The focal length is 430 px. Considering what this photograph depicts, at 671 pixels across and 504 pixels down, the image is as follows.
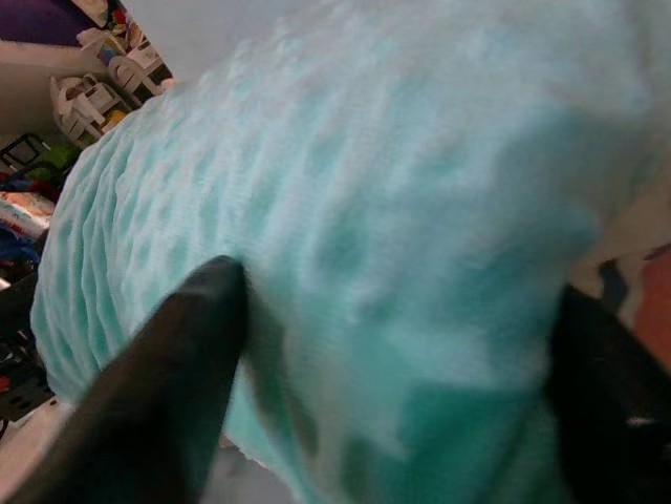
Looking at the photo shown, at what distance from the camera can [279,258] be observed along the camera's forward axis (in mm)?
85

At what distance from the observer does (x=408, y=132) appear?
0.245 feet

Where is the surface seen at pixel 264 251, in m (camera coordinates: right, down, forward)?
(-0.014, 0.000, 0.088)

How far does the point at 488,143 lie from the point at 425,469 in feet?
0.173

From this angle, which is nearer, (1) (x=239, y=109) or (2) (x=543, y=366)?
(2) (x=543, y=366)

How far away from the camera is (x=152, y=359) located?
0.064 meters

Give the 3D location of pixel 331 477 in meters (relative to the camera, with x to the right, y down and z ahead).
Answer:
(-0.001, 0.042, 0.080)

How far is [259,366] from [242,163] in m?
0.048

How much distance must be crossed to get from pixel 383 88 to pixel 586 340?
0.187 ft

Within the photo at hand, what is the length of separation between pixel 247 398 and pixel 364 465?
34mm

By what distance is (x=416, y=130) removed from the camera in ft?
0.242

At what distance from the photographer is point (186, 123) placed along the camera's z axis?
0.492 ft

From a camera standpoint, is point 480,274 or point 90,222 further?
point 90,222

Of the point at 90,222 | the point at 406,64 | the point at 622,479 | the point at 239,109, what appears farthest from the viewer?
the point at 90,222

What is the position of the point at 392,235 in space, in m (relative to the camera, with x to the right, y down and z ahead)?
(0.010, -0.003, 0.072)

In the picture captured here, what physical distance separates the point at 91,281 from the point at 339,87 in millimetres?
118

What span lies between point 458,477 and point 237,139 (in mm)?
90

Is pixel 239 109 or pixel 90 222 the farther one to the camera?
pixel 90 222

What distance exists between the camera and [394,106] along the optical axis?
79 mm

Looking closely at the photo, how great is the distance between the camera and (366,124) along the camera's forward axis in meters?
0.081

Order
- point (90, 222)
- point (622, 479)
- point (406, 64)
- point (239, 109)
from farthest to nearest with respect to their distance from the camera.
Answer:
point (90, 222)
point (239, 109)
point (406, 64)
point (622, 479)

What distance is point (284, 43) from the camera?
14.5 centimetres

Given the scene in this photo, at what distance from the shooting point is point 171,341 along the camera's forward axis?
68 millimetres
